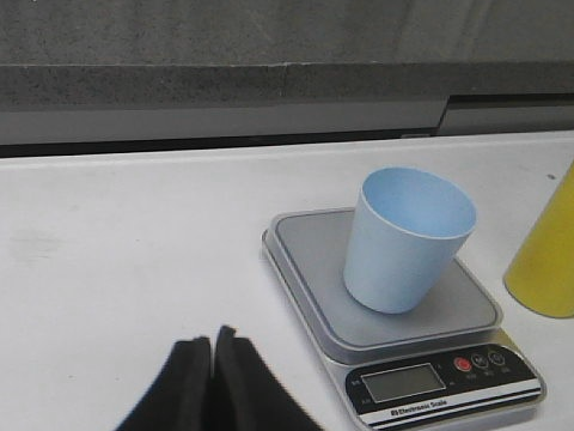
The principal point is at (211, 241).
1. The camera defines the axes x right, y down, z forward. What's the position of the bottle relative to it in inches?
(10.6, 1.1, 18.5)
2. Where is the cup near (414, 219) located with respect to the camera? Answer as x, y, z in inches, with axes x right, y down, z forward.
(5.7, -0.6, 16.6)
